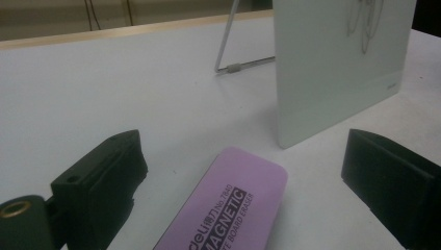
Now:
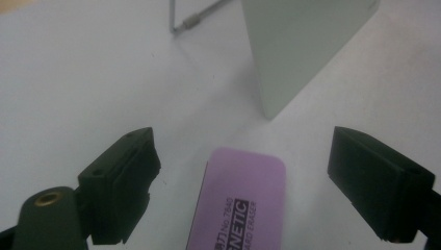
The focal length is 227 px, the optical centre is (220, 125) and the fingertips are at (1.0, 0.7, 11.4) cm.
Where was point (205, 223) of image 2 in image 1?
[201, 198]
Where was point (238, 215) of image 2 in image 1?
[234, 200]
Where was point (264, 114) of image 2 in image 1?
[278, 142]
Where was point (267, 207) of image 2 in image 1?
[263, 202]
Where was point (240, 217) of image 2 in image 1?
[235, 202]
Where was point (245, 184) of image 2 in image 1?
[247, 179]
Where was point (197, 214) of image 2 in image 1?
[196, 189]
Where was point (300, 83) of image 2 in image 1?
[316, 126]
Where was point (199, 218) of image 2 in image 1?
[197, 192]
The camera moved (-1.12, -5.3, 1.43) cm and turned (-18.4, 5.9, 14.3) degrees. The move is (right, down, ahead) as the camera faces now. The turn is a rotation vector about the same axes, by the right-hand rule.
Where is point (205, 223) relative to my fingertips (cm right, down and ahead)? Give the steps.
Match in image 1: (201, 198)
Lens distortion: small
Corrected for the turn = (201, 198) rotated by (18.4, -5.9, -14.3) degrees = (188, 129)
Disparity in y = 129 - 223 = -94 px
Pixels from centre = 129 - 125 = 4 px
Depth = (focal length * move down - pixels from centre * move ahead) / disparity = (227 * (-5.3) - 4 * 1.43) / (-94) = (-1203.1 - 5.72) / (-94) = -1208.82 / (-94) = 12.9 cm
Right of the camera = (x - centre x) * depth / focal length = (205 - 220) * 12.9 / 227 = -0.9 cm
Down from the camera = (y - centre y) * depth / focal length = (223 - 125) * 12.9 / 227 = 5.6 cm
From the fingertips = (right, down, depth) - fingertips = (-0.9, 5.6, 12.9) - (1.0, 0.7, 11.4) = (-1.9, 4.9, 1.5) cm
Between the fingers? no
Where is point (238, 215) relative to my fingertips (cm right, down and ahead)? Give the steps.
Match in image 1: (234, 200)
Lens distortion: small
Corrected for the turn = (234, 200) rotated by (18.4, -5.9, -14.3) degrees = (219, 122)
Disparity in y = 122 - 215 = -93 px
Pixels from centre = 122 - 125 = -3 px
Depth = (focal length * move down - pixels from centre * move ahead) / disparity = (227 * (-5.3) - (-3) * 1.43) / (-93) = (-1203.1 - (-4.29)) / (-93) = -1198.81 / (-93) = 12.9 cm
Right of the camera = (x - centre x) * depth / focal length = (238 - 220) * 12.9 / 227 = 1.0 cm
Down from the camera = (y - centre y) * depth / focal length = (215 - 125) * 12.9 / 227 = 5.1 cm
From the fingertips = (right, down, depth) - fingertips = (1.0, 5.1, 12.9) - (1.0, 0.7, 11.4) = (0.0, 4.4, 1.5) cm
Between the fingers? no
